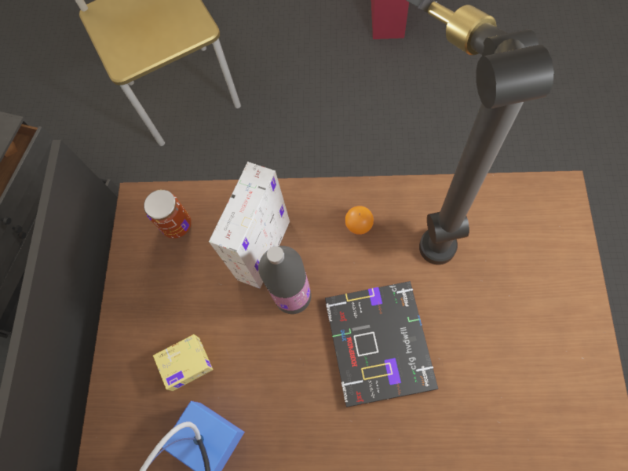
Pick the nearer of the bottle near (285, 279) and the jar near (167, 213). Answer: The bottle is closer.
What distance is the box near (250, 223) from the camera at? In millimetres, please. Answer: Close to 1018 mm.
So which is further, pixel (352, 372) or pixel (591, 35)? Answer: Probably pixel (591, 35).
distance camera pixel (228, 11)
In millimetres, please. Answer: About 2570 mm.
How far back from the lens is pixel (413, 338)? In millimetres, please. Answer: Estimated at 1163 mm.
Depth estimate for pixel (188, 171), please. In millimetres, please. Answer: Roughly 2265 mm from the viewpoint.
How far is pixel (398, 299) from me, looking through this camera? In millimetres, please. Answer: Close to 1196 mm.
